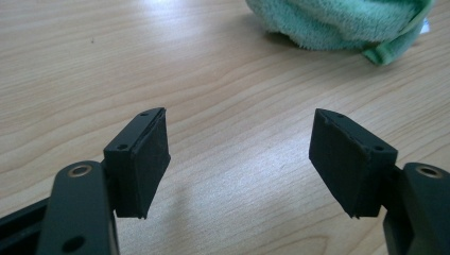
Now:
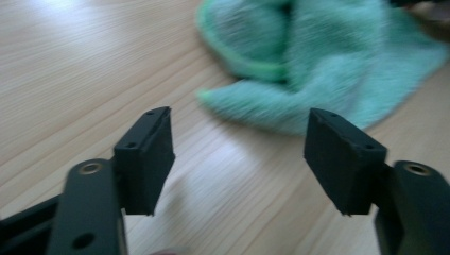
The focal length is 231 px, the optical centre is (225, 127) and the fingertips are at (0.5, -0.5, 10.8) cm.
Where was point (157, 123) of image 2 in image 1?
[397, 38]
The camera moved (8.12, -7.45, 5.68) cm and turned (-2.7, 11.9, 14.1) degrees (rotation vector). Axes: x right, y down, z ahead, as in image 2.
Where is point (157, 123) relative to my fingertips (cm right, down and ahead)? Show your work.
In image 1: (397, 38)
Lens distortion: small
Without the rotation = (397, 38) rotated by (2.7, -11.9, -14.1) degrees = (310, 5)
Disparity in x = 310 - 157 = 153 px
Pixels from centre = 310 - 225 = 85 px
Depth = (focal length · move right - pixels from centre · move ahead) / disparity = (231 · 8.12 - 85 · 5.68) / 153 = (1875.72 - 482.8) / 153 = 1392.92 / 153 = 9.1 cm
Right of the camera = (x - centre x) · depth / focal length = (157 - 225) · 9.1 / 231 = -2.7 cm
Down from the camera = (y - centre y) · depth / focal length = (123 - 127) · 9.1 / 231 = -0.2 cm
From the fingertips = (right, down, depth) - fingertips = (-2.7, -0.2, 9.1) - (0.5, -0.5, 10.8) = (-3.2, 0.3, -1.7) cm
Between the fingers? maybe
